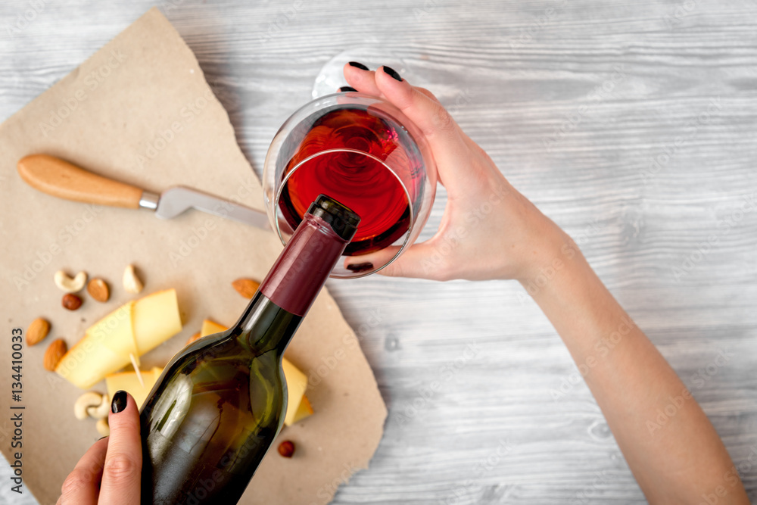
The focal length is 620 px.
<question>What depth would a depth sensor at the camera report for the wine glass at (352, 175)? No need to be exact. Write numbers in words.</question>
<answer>fourteen inches</answer>
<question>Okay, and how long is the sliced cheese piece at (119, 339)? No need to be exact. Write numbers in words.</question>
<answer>four inches</answer>
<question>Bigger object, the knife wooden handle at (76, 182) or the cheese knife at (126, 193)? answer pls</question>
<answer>the cheese knife</answer>
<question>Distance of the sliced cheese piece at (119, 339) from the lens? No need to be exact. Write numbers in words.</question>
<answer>eighteen inches</answer>
